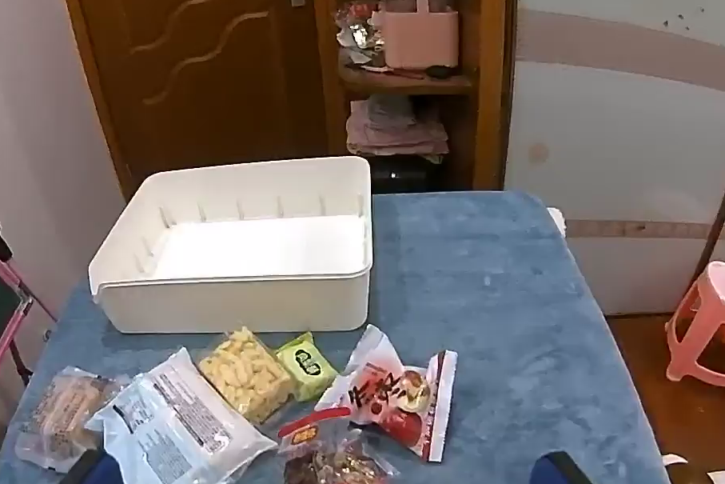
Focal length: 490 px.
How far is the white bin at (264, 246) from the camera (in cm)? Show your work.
Actual span ≈ 34.6 cm
Opposite edges: (94, 255), (372, 241)
Span in pixels = √((372 - 94)² + (255 - 241)²) = 278 px
Depth = focal length × actual span / span in pixels = 490 × 34.6 / 278 = 61.0 cm
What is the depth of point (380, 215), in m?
0.667
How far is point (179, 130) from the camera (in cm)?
167.1
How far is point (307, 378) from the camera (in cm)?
45.5
